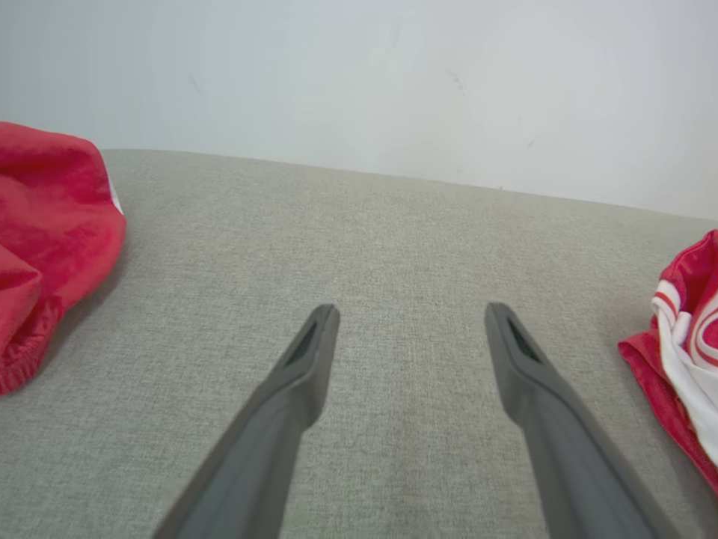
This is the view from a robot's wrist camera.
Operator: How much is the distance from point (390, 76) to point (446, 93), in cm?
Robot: Around 9.5 cm.
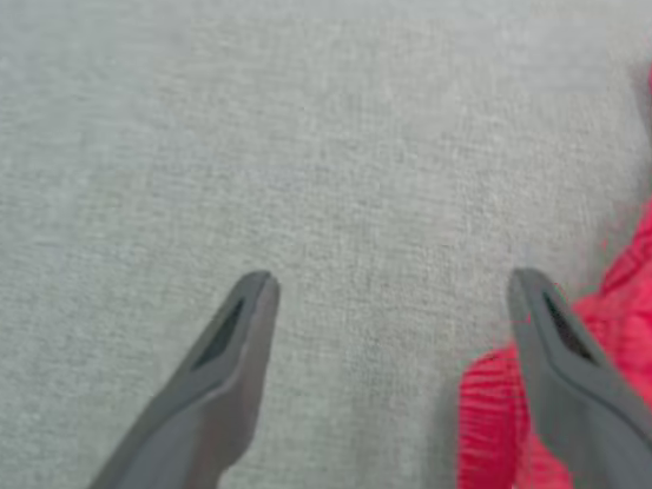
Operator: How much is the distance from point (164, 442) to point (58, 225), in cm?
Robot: Around 11.7 cm.
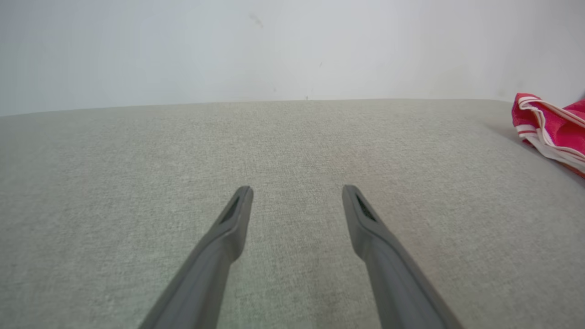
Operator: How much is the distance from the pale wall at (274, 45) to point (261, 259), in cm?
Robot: Around 50.1 cm.
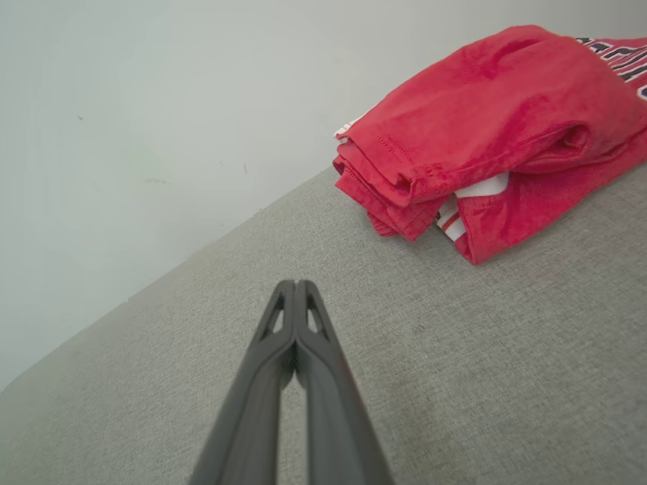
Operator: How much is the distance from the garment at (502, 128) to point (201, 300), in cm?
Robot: Around 27.8 cm.
